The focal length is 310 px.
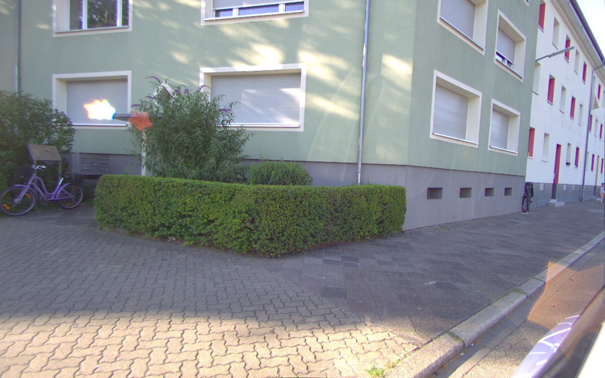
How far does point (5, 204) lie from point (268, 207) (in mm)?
6202

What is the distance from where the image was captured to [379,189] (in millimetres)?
6645

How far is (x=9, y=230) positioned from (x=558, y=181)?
81.8 ft

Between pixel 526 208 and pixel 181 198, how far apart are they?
15192mm

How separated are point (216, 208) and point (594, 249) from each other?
842cm

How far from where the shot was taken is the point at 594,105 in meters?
24.1

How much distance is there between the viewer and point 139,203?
17.7ft

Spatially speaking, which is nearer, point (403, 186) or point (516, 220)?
point (403, 186)

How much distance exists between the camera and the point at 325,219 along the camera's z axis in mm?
5526

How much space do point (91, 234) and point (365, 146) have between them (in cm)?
609

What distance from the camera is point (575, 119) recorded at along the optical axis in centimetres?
2017

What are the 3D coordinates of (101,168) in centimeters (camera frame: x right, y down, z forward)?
(-562, -48, 893)

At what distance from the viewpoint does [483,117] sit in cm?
1026

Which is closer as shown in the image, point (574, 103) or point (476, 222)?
point (476, 222)

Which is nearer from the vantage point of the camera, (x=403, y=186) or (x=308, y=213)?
(x=308, y=213)

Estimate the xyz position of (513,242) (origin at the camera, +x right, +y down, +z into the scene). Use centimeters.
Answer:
(503, 128, 733)

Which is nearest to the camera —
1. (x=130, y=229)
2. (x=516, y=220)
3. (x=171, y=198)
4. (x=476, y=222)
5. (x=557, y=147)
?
(x=171, y=198)

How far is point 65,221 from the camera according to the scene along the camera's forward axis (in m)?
6.53

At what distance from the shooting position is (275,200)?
487 cm

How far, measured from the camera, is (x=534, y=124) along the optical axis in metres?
15.1

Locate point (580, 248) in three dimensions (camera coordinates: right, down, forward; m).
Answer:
(6.36, 1.37, 7.06)

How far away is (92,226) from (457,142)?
9.38m

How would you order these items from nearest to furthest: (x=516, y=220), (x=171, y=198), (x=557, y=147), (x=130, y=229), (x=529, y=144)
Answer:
(x=171, y=198)
(x=130, y=229)
(x=516, y=220)
(x=529, y=144)
(x=557, y=147)
